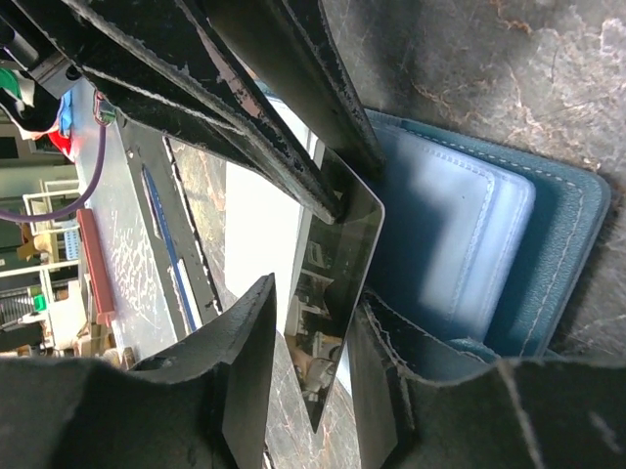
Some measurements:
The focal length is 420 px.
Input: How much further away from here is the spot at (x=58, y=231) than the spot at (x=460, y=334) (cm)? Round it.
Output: 400 centimetres.
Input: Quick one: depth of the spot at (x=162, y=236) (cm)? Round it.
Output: 36 centimetres.
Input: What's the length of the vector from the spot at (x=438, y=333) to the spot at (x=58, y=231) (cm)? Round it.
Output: 472 centimetres.
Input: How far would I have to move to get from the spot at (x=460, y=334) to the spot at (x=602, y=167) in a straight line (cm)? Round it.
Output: 5 centimetres.
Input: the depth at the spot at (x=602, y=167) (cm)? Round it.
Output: 8 centimetres.
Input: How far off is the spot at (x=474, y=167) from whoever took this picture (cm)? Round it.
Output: 10 centimetres.
